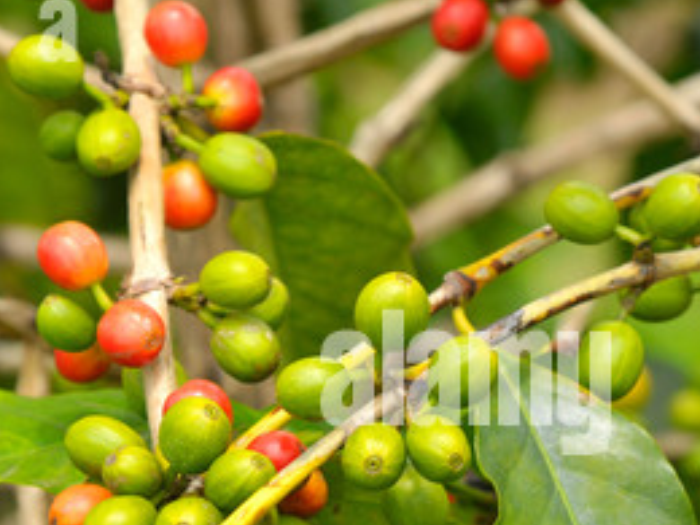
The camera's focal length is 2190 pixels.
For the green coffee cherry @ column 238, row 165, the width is 1.3 cm.
